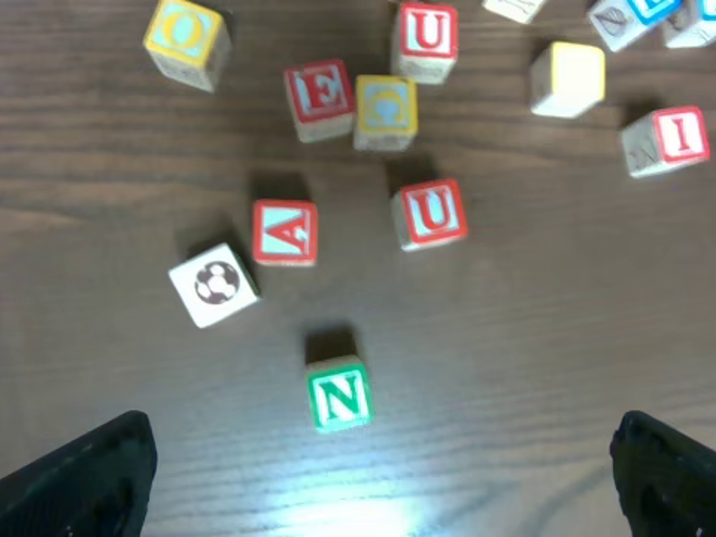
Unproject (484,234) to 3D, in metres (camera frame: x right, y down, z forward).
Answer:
(0.073, -0.019, 0.279)

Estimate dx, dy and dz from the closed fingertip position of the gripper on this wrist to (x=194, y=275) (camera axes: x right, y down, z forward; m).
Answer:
(-0.080, -0.031, 0.136)

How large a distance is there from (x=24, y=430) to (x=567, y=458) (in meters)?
0.292

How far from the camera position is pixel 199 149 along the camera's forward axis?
26.5 centimetres

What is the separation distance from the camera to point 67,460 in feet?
0.248

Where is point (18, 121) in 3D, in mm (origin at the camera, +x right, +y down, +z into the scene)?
(-175, -76, 257)

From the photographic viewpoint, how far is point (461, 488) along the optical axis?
268 millimetres

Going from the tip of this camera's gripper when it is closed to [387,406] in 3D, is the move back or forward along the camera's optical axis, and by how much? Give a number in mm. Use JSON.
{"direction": "forward", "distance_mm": 172}

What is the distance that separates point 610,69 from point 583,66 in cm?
5.2

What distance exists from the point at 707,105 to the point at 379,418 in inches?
11.25

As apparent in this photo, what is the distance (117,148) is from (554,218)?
0.812 feet

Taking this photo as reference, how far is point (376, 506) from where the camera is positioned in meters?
0.263

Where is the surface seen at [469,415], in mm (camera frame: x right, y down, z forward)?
(63, 83, 271)

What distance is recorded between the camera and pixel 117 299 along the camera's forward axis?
0.256 m

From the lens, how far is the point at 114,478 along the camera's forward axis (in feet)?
0.280

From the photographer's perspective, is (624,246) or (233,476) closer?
(233,476)

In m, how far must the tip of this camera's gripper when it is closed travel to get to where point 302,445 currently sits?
0.180

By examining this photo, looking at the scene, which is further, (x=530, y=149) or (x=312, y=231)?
(x=530, y=149)

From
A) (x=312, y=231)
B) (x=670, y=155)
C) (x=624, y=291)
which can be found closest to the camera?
(x=312, y=231)

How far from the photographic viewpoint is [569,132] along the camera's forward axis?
288mm

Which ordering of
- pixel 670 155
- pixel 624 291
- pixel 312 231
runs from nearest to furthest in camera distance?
pixel 312 231
pixel 670 155
pixel 624 291

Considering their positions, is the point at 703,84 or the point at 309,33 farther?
the point at 703,84

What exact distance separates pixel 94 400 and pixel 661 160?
329 mm

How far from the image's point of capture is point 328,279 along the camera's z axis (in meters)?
0.268

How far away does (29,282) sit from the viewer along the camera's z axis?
25.2 centimetres

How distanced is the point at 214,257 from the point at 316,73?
104mm

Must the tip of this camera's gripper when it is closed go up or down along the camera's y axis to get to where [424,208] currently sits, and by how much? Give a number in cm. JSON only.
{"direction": "up", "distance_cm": 6.4}
